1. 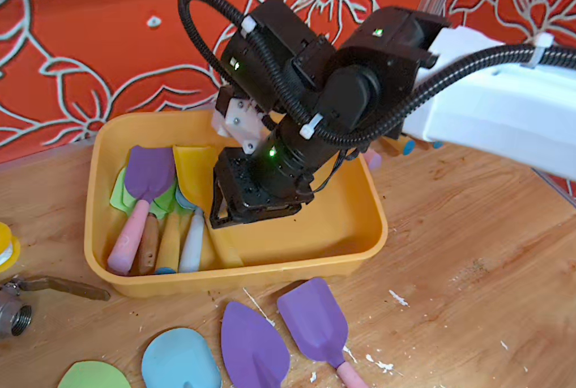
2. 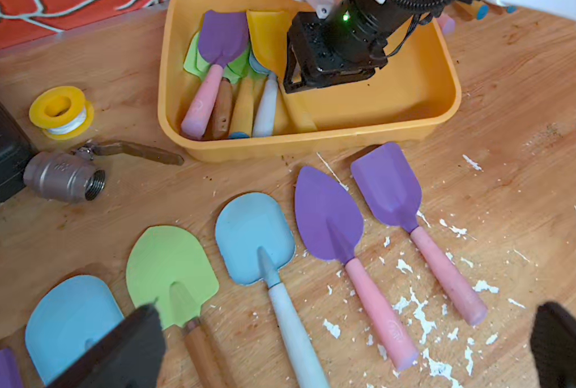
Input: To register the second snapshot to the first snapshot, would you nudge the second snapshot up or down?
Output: Down.
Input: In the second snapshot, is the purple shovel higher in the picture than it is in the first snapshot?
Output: Yes.
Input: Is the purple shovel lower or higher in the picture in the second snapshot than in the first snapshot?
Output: Higher.
